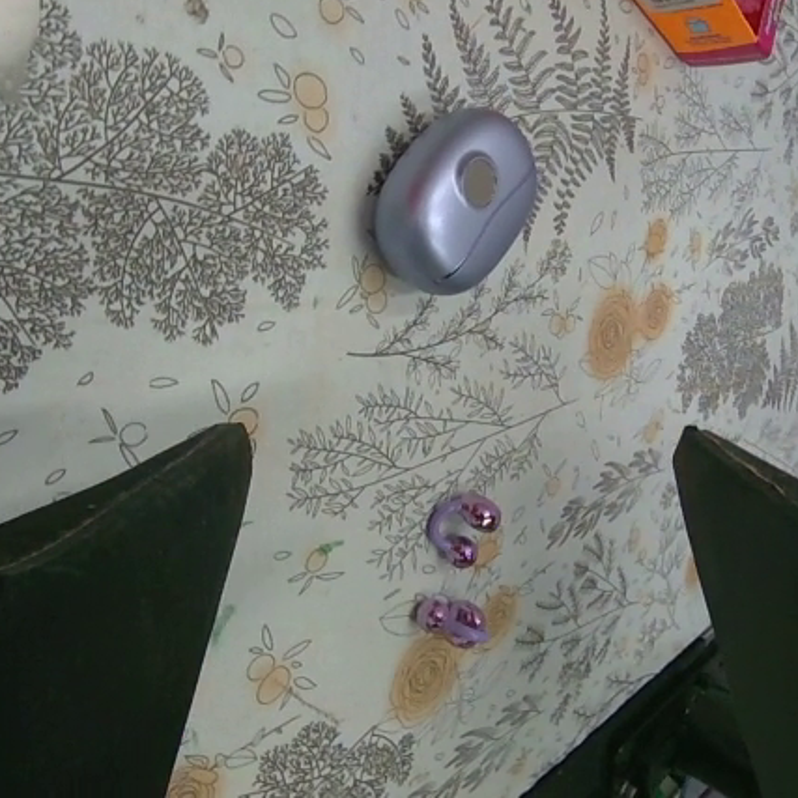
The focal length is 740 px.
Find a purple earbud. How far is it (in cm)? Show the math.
Location: (453, 619)
Endpoints: (418, 601), (487, 636)
Span in the image = sqrt((487 - 418)**2 + (636 - 601)**2) = 77 px
Actual span ~ 3.0 cm
Distance from the camera = focal length * actual span / span in the image = 740 * 3.0 / 77 = 28.8 cm
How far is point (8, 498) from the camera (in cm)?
16.7
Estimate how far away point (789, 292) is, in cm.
52.4
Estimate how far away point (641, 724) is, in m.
0.462
